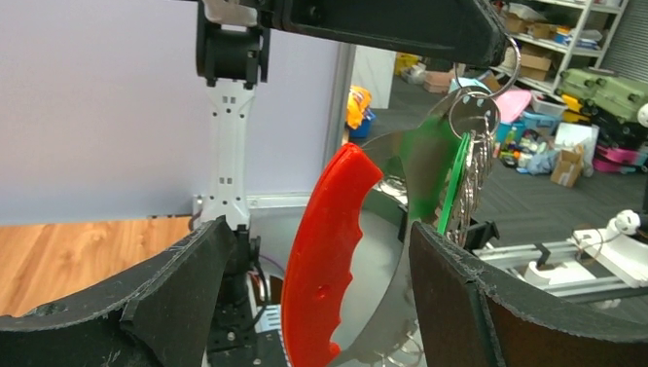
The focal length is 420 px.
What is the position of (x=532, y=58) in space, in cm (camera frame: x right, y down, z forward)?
(210.4, -125.7, 423.1)

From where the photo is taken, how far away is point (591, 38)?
4.11m

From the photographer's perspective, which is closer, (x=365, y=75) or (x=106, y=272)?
(x=106, y=272)

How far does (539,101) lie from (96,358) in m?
4.39

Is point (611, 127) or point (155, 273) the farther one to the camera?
point (611, 127)

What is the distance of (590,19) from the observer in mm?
4076

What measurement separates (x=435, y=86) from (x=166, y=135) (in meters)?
4.53

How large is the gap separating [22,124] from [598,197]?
3.53m

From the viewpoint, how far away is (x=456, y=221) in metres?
0.18

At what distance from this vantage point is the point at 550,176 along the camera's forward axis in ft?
11.06

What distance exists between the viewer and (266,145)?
0.88m

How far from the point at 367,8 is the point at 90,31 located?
2.276 ft

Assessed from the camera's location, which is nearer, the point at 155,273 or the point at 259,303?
the point at 155,273

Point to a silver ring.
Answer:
[474,118]

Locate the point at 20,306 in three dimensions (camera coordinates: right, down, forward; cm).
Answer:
(-43.7, 17.7, 59.6)

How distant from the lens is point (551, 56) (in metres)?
4.31

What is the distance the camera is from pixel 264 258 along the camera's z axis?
74.9 centimetres

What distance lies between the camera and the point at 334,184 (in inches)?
5.61

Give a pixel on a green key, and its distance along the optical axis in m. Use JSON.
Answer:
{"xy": [454, 181], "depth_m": 0.165}
